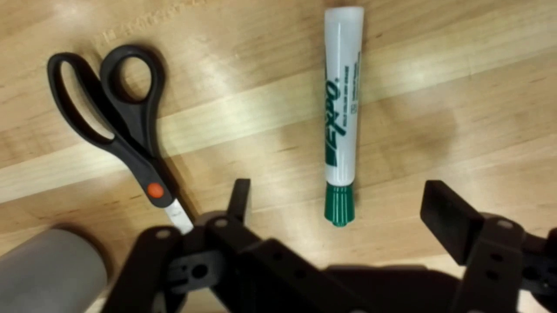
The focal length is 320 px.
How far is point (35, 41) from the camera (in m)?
0.205
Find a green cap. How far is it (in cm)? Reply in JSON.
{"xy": [340, 205], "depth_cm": 18.7}
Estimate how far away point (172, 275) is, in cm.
9.8
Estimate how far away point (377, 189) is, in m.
0.194
